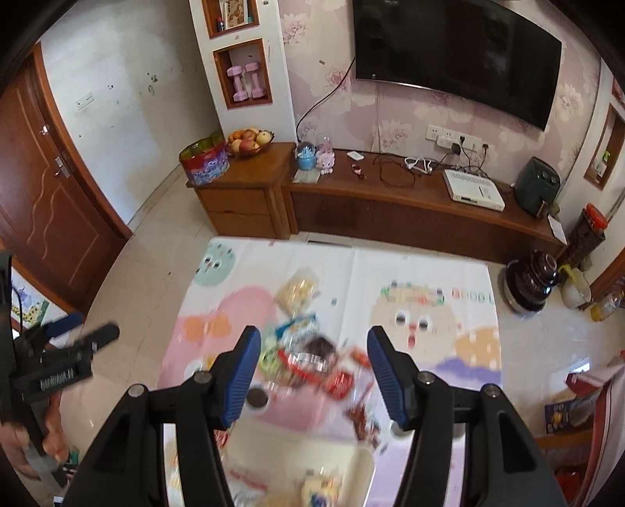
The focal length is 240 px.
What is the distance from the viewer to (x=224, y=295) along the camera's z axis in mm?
462

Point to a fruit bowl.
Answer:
(248, 142)

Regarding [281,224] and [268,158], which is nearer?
[268,158]

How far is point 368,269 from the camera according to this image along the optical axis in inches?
18.34

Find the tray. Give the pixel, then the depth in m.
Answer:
[363, 456], 0.252 m

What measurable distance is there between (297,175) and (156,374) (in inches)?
51.33

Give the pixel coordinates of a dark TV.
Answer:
(457,51)

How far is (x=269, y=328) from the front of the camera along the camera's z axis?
414mm

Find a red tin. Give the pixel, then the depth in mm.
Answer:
(204, 160), 927 mm

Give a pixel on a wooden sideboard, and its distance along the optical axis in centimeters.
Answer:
(391, 203), 105.6 centimeters

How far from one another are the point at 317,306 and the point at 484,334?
1.096 ft

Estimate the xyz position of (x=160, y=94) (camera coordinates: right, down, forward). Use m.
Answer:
(-1.445, -1.642, 1.440)

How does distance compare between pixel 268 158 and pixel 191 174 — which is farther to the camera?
pixel 268 158

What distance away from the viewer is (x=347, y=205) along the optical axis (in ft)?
3.769

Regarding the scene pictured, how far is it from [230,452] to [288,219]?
1186mm

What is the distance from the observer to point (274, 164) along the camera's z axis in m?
1.054

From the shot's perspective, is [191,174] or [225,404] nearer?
[225,404]

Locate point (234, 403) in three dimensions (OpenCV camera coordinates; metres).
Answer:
(-0.028, 0.049, 0.073)

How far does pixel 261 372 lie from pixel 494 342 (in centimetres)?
43.6

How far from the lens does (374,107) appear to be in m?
1.012

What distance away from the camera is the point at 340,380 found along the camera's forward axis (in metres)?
0.328

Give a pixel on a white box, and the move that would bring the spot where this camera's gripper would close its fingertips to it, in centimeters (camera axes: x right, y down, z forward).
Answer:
(473, 191), offset (80.3, -42.4, 83.3)

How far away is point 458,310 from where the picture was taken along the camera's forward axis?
39.4 centimetres
